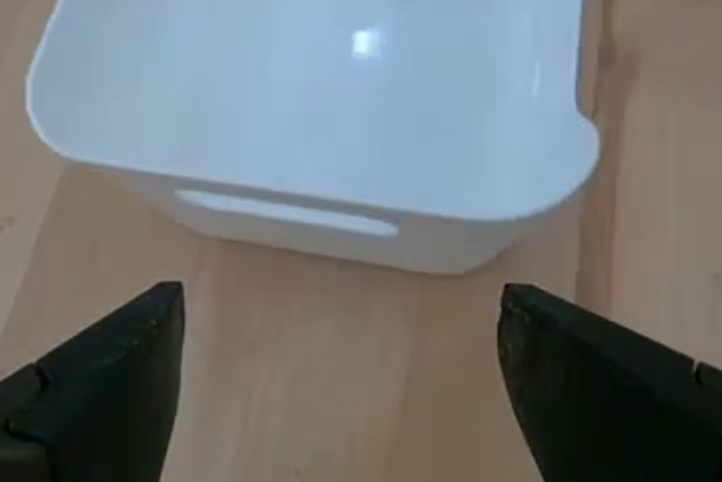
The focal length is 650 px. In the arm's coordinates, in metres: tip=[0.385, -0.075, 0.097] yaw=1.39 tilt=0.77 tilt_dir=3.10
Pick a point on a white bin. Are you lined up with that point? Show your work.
White bin: at (303, 69)
Going straight down, the gripper lands at: (354, 381)
Gap right in the picture: about -0.014 m
Gap up in the picture: about 0.116 m
Picture right, in the arm's axes = (cos(yaw), sin(yaw)) = (cos(1.39), sin(1.39)) = (0.180, 0.984)
Picture up, in the arm's axes = (-sin(yaw), cos(yaw)) = (-0.984, 0.180)
Move = gap right * picture right + gap up * picture up = -0.014 * (0.180, 0.984) + 0.116 * (-0.984, 0.180) = (-0.117, 0.007) m
Target = tip + move = (0.385, -0.075) + (-0.117, 0.007) = (0.268, -0.068) m
Length of the move = sqrt((-0.117)^2 + 0.007^2) = 0.117 m
Lined up (within 0.02 m)? 0.117 >= 0.02, so no
